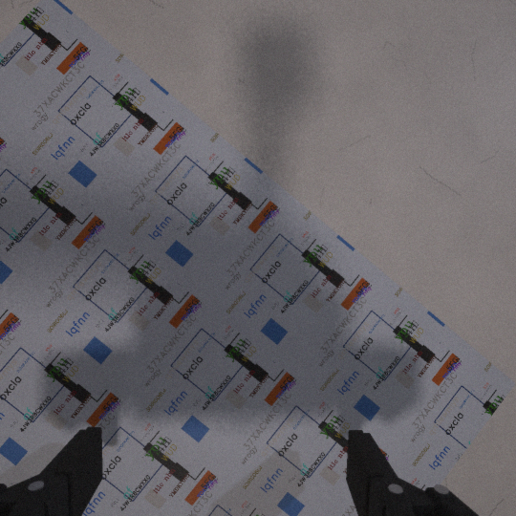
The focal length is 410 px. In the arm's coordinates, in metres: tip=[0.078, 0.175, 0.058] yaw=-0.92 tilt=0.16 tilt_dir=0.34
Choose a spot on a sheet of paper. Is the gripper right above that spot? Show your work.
Sheet of paper: pixel (155, 304)
Spot straight below the gripper: (226, 434)
Gap right in the picture ~ -0.035 m
Gap up in the picture ~ 0.061 m
Picture right, in the arm's axes = (cos(yaw), sin(yaw)) = (cos(-0.92), sin(-0.92)) = (0.606, -0.796)
Picture up, in the arm's axes = (-sin(yaw), cos(yaw)) = (0.796, 0.606)
Move = gap right * picture right + gap up * picture up = -0.035 * (0.606, -0.796) + 0.061 * (0.796, 0.606) = (0.027, 0.065) m
Goal = tip + move = (0.078, 0.175) + (0.027, 0.065) = (0.105, 0.240) m
Length of the move = sqrt(0.027**2 + 0.065**2) = 0.070 m
Lined up (within 0.02 m)? 0.070 >= 0.02, so no
